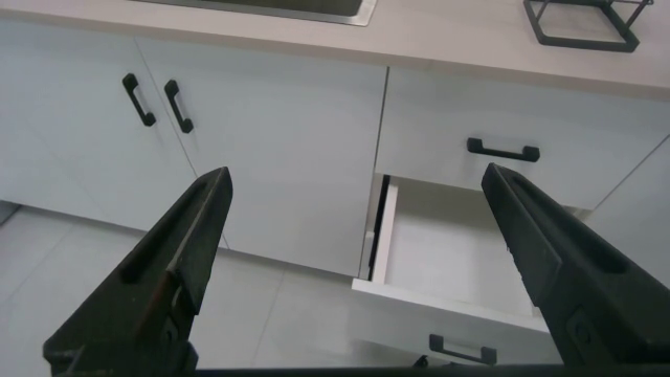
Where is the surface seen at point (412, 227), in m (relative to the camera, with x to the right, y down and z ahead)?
(0.178, 0.086, 0.757)

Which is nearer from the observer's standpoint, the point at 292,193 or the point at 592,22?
the point at 592,22

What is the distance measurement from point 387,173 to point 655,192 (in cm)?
40.8

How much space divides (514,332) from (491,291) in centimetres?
20.1

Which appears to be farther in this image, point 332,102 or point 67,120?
point 67,120

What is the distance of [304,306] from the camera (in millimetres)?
1022

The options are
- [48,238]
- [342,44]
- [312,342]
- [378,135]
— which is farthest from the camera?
[48,238]

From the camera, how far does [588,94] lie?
421 mm

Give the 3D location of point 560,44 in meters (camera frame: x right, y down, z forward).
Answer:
(0.307, -0.193, 0.456)

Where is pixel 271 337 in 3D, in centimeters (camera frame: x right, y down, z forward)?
(-17.1, 42.2, 96.8)

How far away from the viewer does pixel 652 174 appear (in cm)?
49.2

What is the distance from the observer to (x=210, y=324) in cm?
98.7

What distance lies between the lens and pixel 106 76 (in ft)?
1.913

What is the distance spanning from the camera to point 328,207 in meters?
0.733

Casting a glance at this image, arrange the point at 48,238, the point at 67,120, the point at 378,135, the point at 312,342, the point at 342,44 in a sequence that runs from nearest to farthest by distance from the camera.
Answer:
1. the point at 342,44
2. the point at 378,135
3. the point at 67,120
4. the point at 312,342
5. the point at 48,238

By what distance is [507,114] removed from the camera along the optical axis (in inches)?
18.50

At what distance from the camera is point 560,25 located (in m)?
0.506

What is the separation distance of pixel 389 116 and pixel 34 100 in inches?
27.52

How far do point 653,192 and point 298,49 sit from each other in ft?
1.872

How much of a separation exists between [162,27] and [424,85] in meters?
0.366

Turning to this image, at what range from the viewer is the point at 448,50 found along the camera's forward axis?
0.437 m

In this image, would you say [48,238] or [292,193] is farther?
[48,238]

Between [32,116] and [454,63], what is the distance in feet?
2.736
